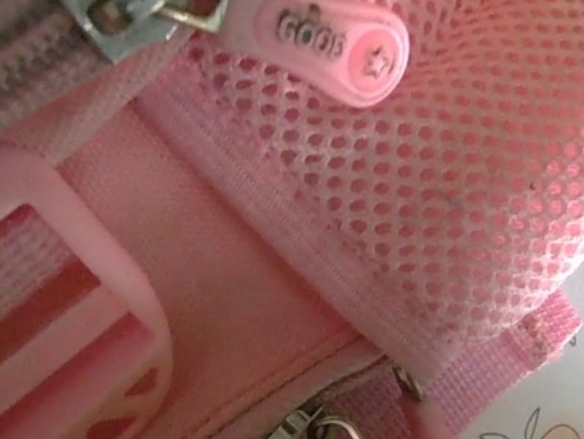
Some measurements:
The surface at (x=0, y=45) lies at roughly 2.6 in from the camera.
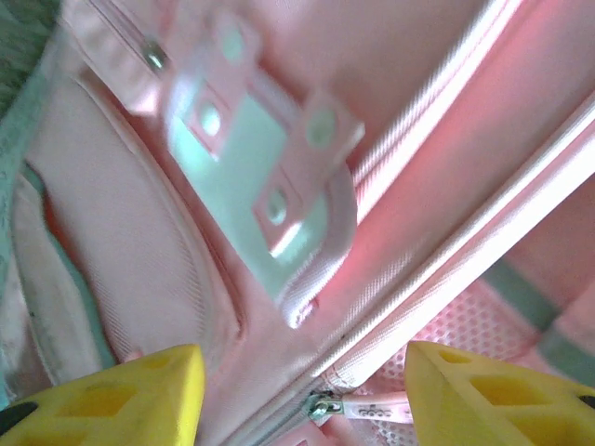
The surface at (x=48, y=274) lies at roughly 9.2 in from the camera.
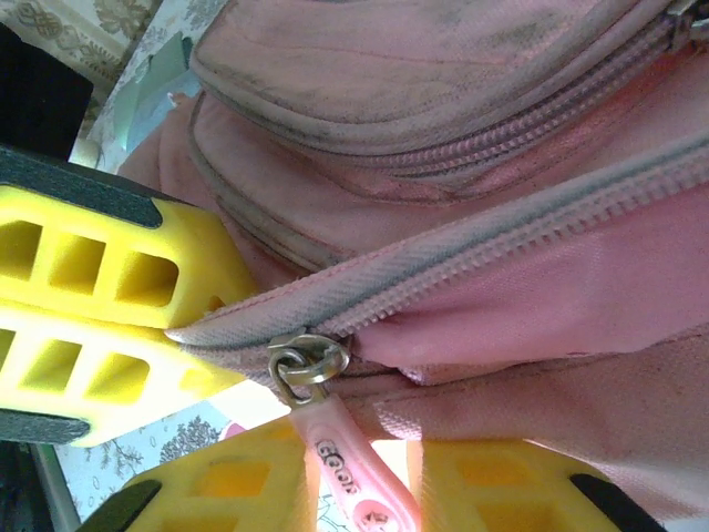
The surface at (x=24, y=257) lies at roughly 3.1 in from the camera.
